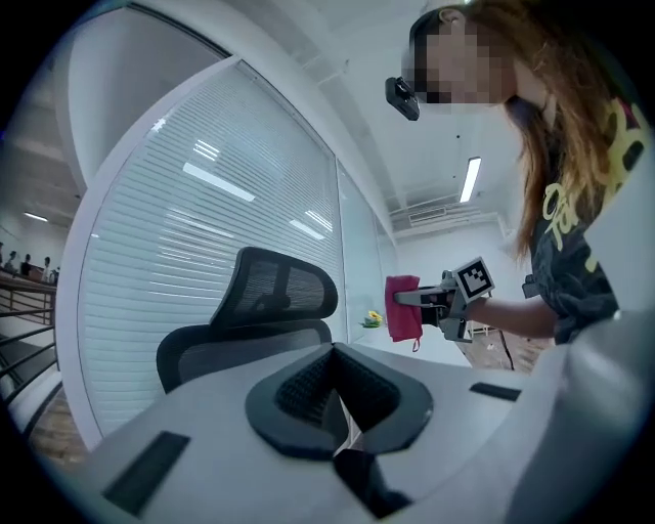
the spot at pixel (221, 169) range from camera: 16.5 inches
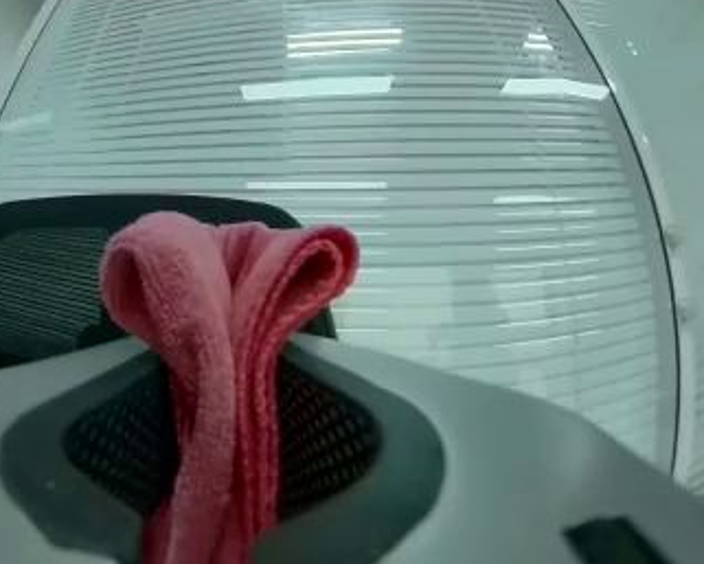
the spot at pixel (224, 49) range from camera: 16.4 inches
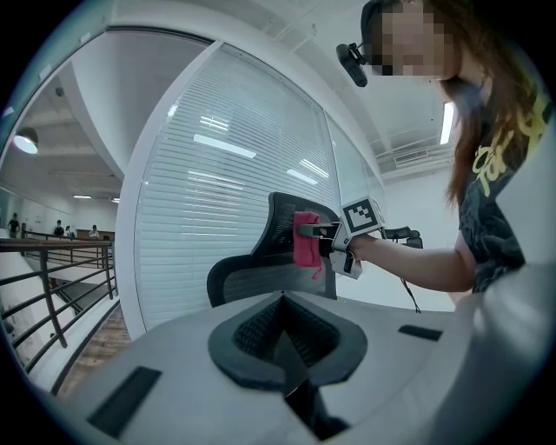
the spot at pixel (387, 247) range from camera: 8.3 inches
